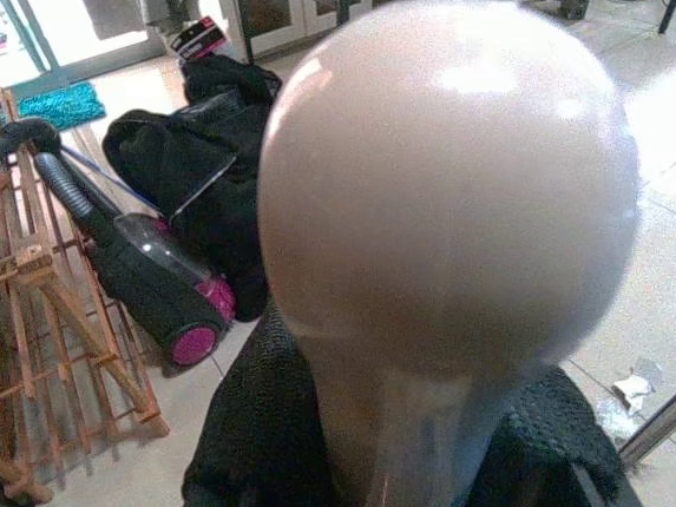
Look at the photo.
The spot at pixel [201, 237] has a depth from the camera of 34.6 in.
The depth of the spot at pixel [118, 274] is 32.3 in.
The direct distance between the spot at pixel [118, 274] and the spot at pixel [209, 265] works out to 6.4 in.
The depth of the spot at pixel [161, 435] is 34.4 in.
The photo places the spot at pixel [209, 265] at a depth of 36.0 in.
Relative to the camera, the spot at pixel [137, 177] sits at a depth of 35.1 in.
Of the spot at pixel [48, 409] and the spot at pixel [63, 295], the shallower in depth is the spot at pixel [63, 295].
